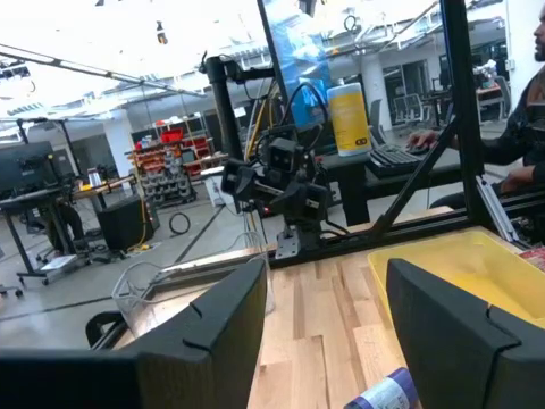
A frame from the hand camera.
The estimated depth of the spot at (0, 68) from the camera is 4.62 m.
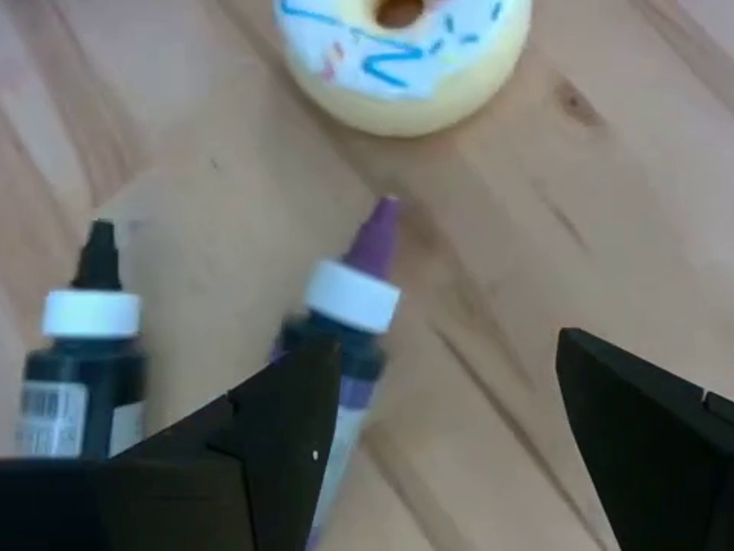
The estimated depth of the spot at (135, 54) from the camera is 0.20 m.
